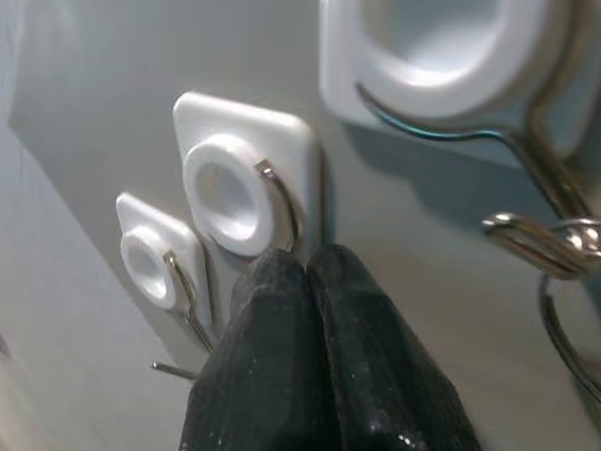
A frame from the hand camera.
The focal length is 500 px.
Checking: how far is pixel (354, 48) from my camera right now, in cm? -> 7.7 centimeters
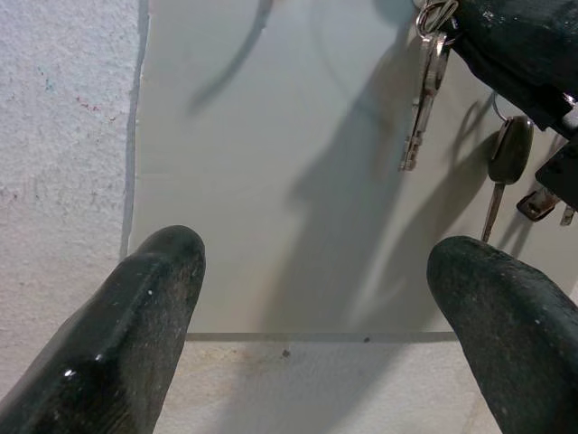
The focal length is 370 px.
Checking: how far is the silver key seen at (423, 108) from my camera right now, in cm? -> 15.9 centimeters
